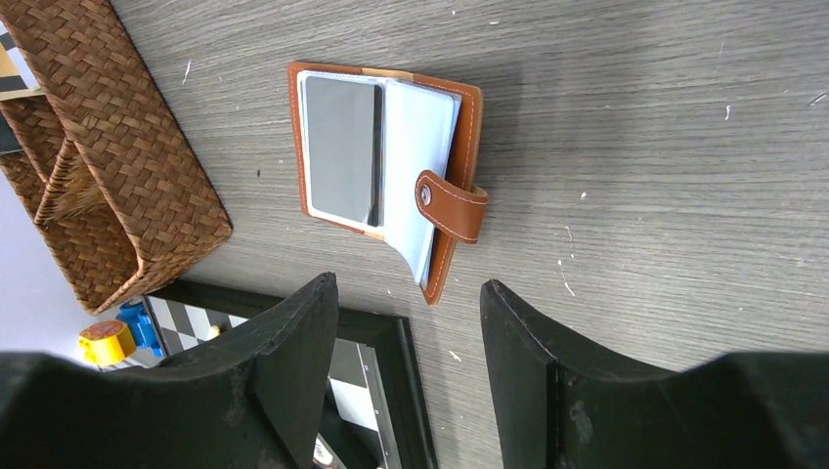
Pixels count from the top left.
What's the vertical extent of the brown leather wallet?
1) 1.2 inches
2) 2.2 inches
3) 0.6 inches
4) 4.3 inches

2

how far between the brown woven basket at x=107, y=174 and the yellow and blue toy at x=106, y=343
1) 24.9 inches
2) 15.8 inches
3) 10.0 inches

3

